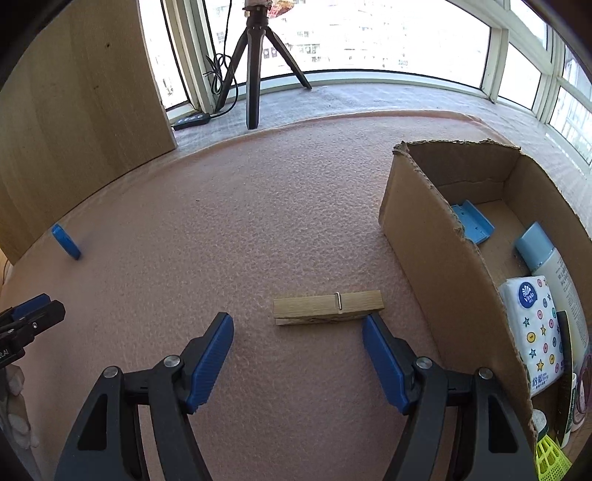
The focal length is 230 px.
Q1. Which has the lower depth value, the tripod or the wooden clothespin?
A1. The wooden clothespin

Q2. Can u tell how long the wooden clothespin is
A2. About 6 cm

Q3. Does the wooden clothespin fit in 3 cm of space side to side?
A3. Yes

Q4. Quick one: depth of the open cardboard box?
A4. About 10 cm

